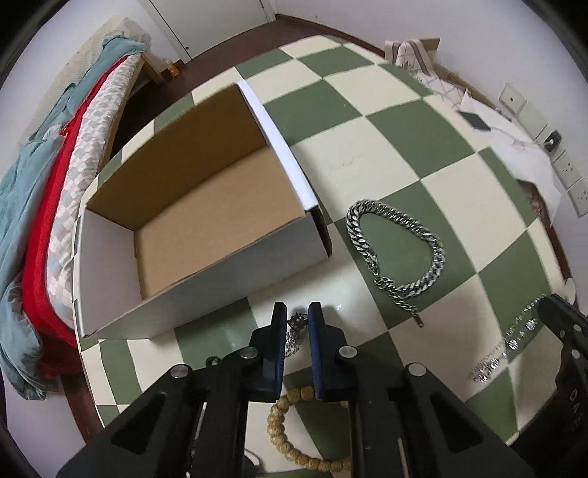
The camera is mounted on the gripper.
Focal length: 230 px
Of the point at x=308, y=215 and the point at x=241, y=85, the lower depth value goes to the point at x=308, y=215.
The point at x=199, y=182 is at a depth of 19 cm.
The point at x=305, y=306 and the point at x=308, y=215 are 8 cm apart.
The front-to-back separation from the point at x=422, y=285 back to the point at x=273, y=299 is 2 cm.
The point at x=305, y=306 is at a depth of 14 cm.
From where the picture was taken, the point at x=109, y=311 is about 13 cm away.
